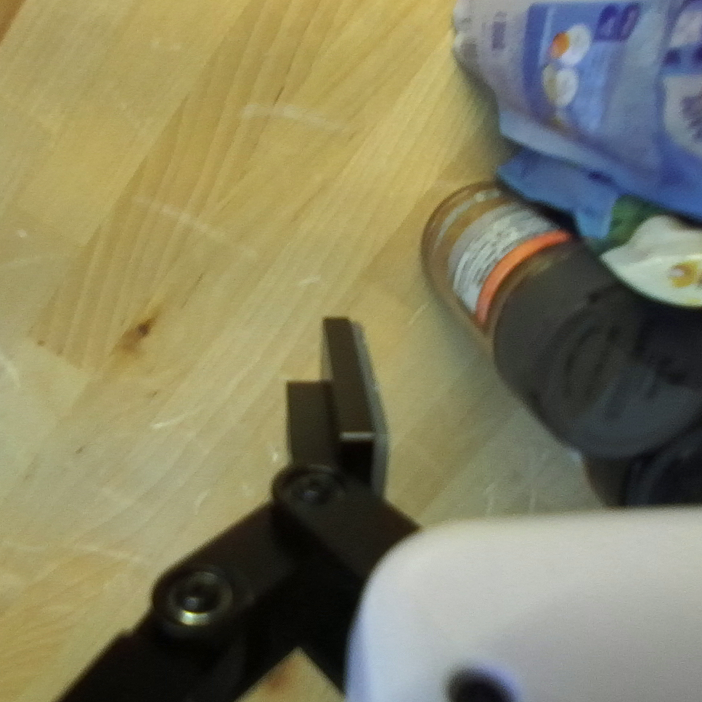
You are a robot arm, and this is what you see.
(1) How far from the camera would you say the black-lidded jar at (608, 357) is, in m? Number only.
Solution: 0.17
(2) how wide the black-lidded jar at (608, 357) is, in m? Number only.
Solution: 0.03
